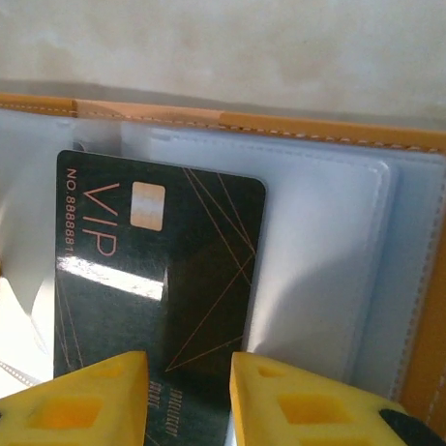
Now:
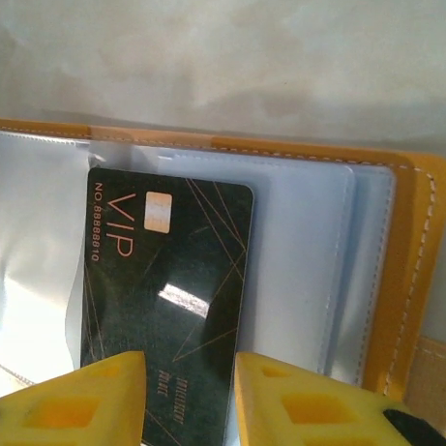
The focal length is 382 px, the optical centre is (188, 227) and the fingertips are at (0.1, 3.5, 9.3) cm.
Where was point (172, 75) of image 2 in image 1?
[171, 39]
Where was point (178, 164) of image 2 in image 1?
[175, 149]
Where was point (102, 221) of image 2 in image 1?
[76, 214]
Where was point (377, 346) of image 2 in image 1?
[419, 372]
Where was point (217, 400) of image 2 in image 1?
[216, 411]
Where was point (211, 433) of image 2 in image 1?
out of view
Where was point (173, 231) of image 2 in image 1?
[167, 229]
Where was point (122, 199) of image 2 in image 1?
[102, 190]
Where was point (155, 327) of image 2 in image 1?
[145, 333]
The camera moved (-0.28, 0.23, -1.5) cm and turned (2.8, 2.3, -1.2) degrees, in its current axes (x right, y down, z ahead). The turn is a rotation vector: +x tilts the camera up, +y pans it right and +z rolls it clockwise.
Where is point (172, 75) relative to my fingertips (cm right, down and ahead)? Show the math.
Same point in image 1: (171, 39)
Lens distortion: small
Without the rotation = (171, 39) rotated by (-2.8, -2.3, 1.2) degrees = (160, 61)
Shift in y = 61 - 75 = -14 px
Pixels from centre = 61 - 227 = -166 px
Depth = (focal length × move down - pixels from centre × move ahead) / shift = (382 × 0.23 - (-166) × (-1.5)) / (-14) = (87.86 - 249) / (-14) = -161.14 / (-14) = 11.5 cm
Right of the camera = (x - centre x) × depth / focal length = (172 - 188) × 11.5 / 382 = -0.5 cm
Down from the camera = (y - centre y) × depth / focal length = (75 - 227) × 11.5 / 382 = -4.6 cm
Offset = (right, down, depth) - fingertips = (-0.5, -4.6, 11.5) - (0.1, 3.5, 9.3) = (-0.6, -8.1, 2.2) cm
Between the fingers? no
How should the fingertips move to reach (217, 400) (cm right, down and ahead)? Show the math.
Same point in image 1: (216, 411)
Lens distortion: small
Without the rotation = (216, 411) rotated by (-2.8, -2.3, 1.2) degrees = (197, 435)
Shift in y = 435 - 400 = 35 px
Pixels from centre = 435 - 227 = 208 px
Depth = (focal length × move down - pixels from centre × move ahead) / shift = (382 × 0.23 - 208 × (-1.5)) / 35 = (87.86 - (-312)) / 35 = 399.86 / 35 = 11.4 cm
Right of the camera = (x - centre x) × depth / focal length = (217 - 188) × 11.4 / 382 = 0.9 cm
Down from the camera = (y - centre y) × depth / focal length = (400 - 227) × 11.4 / 382 = 5.2 cm
Offset = (right, down, depth) - fingertips = (0.9, 5.2, 11.4) - (0.1, 3.5, 9.3) = (0.8, 1.7, 2.1) cm
Between the fingers? no
